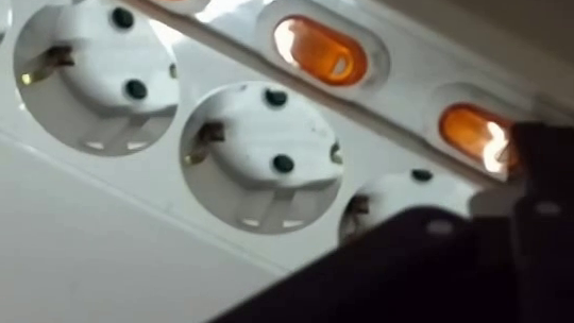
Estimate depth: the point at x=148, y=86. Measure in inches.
The camera sees the point at x=148, y=86 at a depth of 8.1 in.
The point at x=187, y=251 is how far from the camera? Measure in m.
Seen from the camera, the point at x=187, y=251 lies at a depth of 0.254 m.
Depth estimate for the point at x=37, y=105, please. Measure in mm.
The point at x=37, y=105 lies at roughly 200 mm from the camera.
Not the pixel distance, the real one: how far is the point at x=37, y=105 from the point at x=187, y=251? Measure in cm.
From the point at x=37, y=105 to the point at x=187, y=251 it is 7.4 cm.
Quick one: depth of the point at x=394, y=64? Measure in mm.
In camera coordinates, the point at x=394, y=64 has a depth of 175 mm.
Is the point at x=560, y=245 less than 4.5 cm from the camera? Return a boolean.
false
